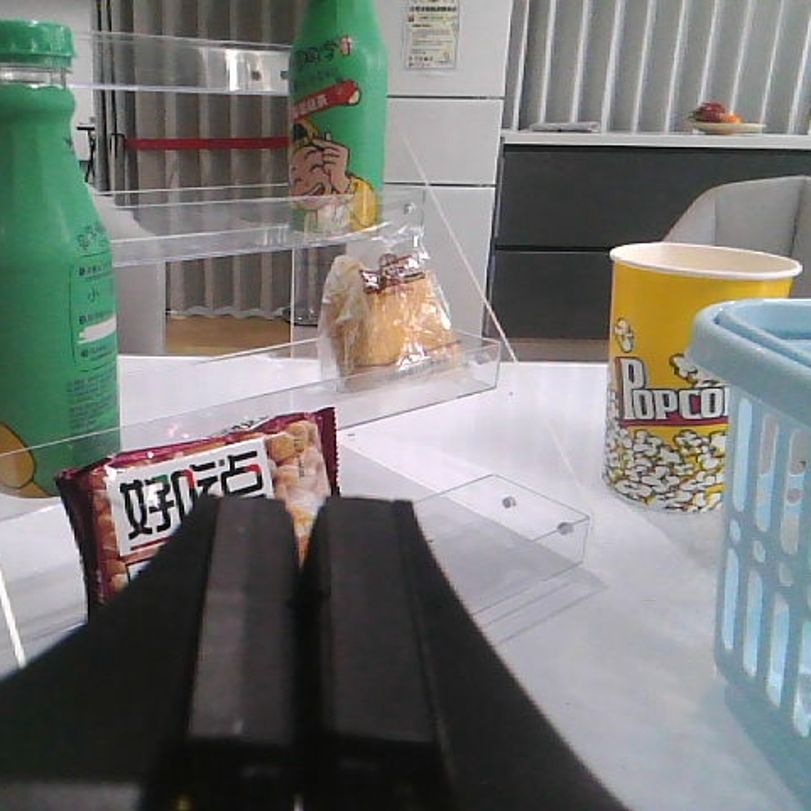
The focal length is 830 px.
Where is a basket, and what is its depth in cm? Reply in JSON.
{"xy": [778, 509], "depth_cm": 34.7}
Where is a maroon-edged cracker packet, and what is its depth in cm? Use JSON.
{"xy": [164, 487], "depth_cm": 36.3}
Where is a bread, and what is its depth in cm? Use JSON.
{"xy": [387, 323], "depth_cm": 50.3}
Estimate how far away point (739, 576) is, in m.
0.384
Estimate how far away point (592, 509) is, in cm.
60.4
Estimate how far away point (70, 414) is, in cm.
37.6
